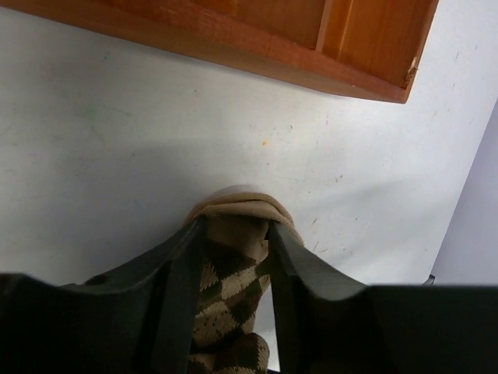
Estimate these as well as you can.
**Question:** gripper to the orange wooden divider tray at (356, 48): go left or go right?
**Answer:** Right.

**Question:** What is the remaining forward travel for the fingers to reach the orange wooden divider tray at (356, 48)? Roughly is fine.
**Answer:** Approx. 9 centimetres.

